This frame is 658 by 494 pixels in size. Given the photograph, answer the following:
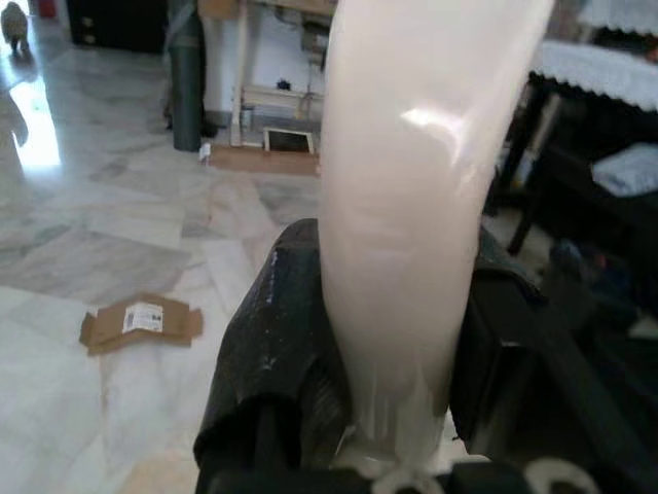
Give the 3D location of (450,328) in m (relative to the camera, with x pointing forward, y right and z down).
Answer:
(0.061, 0.018, 0.013)

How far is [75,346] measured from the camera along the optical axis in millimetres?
955

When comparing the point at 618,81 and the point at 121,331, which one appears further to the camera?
the point at 618,81

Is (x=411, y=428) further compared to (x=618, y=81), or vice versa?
(x=618, y=81)

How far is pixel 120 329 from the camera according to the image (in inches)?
38.12

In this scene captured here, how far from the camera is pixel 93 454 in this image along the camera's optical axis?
0.785m

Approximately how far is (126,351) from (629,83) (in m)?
1.589

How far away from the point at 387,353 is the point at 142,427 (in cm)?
93.3

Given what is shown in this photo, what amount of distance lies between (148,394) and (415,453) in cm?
95.3

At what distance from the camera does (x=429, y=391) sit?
66 mm

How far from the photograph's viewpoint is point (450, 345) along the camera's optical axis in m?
0.063

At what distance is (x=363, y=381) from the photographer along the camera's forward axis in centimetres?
6.4

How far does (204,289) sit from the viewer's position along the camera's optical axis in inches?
46.85

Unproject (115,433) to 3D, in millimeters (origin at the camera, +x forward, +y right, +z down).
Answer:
(820, -417, 373)

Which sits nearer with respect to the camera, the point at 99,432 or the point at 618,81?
the point at 99,432

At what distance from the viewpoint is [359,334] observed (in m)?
0.061

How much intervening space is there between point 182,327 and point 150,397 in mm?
190

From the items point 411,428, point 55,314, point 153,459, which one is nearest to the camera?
point 411,428

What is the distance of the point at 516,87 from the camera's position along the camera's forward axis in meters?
0.079

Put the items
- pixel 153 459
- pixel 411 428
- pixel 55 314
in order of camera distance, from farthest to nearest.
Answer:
pixel 55 314, pixel 153 459, pixel 411 428

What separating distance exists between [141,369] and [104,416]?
0.118m

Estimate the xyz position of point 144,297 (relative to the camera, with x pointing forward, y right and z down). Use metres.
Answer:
(1.067, -0.469, 0.140)

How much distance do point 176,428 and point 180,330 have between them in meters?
0.244
